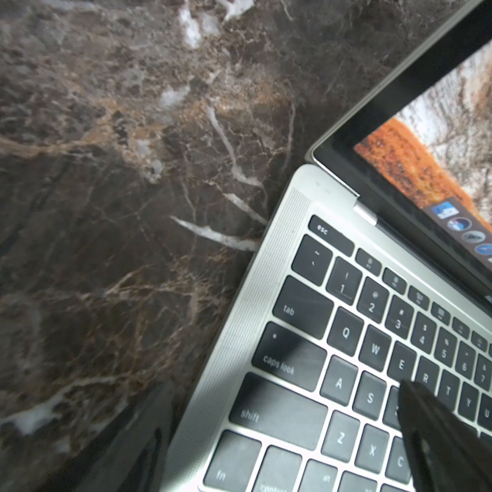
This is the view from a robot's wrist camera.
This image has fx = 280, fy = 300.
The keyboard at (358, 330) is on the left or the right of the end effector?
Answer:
right
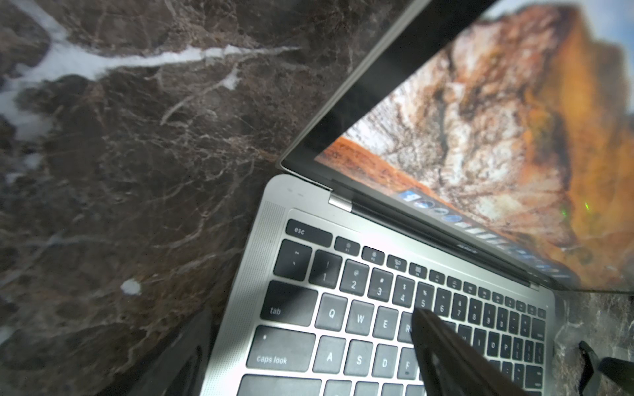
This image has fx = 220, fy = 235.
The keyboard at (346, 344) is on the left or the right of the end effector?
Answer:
right
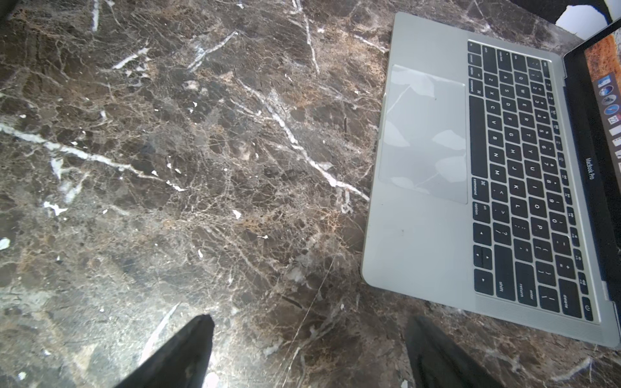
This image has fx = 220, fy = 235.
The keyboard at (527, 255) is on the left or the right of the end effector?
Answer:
right
